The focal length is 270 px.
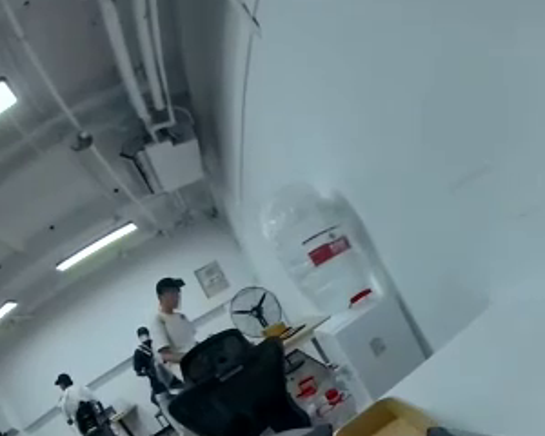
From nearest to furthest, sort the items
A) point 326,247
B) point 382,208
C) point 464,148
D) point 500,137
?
1. point 500,137
2. point 464,148
3. point 382,208
4. point 326,247

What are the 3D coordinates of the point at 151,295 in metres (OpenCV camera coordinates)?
(-2.287, 1.303, 5.115)

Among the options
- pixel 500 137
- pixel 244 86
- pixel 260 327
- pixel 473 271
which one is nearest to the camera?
pixel 500 137

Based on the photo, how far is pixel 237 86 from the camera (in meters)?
1.917

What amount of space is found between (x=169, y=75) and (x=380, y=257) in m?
2.947

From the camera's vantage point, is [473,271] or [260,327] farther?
[260,327]

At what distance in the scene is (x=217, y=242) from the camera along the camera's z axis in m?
5.579

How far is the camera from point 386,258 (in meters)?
0.923

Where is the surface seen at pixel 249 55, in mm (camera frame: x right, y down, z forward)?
(-162, -871, 1510)

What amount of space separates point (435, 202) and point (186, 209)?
5130 millimetres

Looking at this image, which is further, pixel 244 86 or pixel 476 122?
pixel 244 86

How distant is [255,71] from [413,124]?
3.703 ft

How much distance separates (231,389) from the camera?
39.75 inches

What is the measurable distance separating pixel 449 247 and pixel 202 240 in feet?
17.335

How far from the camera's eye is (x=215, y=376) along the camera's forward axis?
96.7cm

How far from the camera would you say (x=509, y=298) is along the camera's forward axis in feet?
1.461

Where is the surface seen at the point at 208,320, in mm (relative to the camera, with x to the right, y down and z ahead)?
(-1268, 1822, 5047)

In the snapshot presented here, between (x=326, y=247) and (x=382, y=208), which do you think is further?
(x=326, y=247)

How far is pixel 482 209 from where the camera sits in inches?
18.79

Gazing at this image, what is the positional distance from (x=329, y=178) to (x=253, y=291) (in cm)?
371.2

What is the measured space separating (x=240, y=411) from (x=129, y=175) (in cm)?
322.6

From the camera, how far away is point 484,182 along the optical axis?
45.9 cm

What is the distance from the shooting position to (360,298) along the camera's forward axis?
0.972 meters
